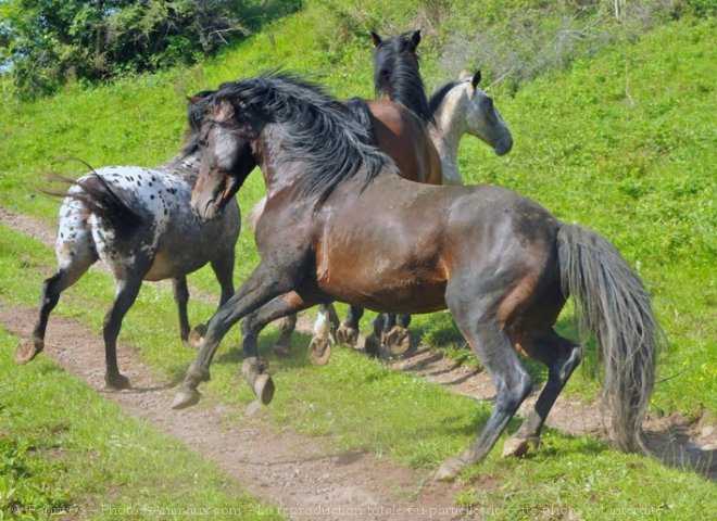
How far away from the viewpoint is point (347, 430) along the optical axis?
46.0 ft

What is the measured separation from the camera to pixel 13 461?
1184 centimetres

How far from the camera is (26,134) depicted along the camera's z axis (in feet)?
156

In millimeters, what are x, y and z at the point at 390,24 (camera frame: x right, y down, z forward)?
(800, -5897, 47594)

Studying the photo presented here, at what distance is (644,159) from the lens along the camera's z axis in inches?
966

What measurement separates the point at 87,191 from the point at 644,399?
21.7ft

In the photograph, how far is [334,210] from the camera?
1338 cm

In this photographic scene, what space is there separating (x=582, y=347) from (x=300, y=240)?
2305 mm

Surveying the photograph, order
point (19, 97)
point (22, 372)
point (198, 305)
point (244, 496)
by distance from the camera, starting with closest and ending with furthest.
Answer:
point (244, 496) → point (22, 372) → point (198, 305) → point (19, 97)

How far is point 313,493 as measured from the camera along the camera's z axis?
12008 mm

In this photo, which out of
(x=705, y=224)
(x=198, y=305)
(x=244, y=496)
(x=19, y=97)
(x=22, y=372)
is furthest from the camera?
(x=19, y=97)

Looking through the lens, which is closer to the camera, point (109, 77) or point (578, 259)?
point (578, 259)

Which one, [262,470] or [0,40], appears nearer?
[262,470]

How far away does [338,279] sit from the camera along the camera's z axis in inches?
521

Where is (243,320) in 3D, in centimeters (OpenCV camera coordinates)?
(-85, 45, 1409)

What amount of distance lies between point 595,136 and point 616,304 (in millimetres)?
15792

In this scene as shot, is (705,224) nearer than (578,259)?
No

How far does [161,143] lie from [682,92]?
15.4 metres

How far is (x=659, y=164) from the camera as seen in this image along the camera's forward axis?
957 inches

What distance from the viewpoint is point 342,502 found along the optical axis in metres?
11.6

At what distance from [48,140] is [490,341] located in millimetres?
35591

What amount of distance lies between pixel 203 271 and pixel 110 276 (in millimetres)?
1378

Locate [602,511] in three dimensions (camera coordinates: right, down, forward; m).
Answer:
(1.31, 1.36, 10.28)
